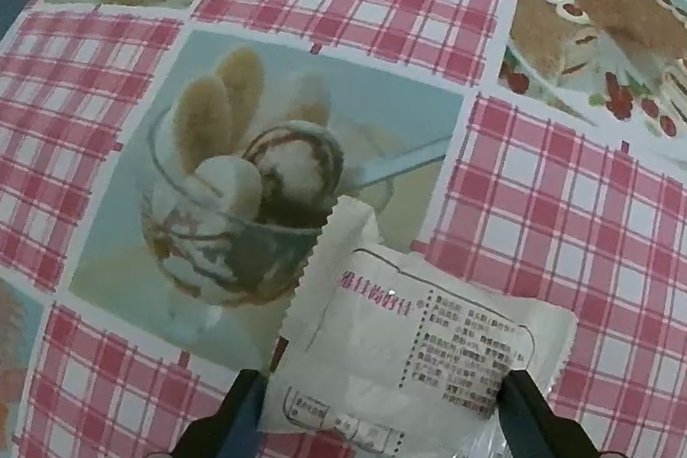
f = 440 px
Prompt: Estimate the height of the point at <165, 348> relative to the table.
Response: ~0.0 centimeters

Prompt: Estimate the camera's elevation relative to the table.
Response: ~13.5 centimeters

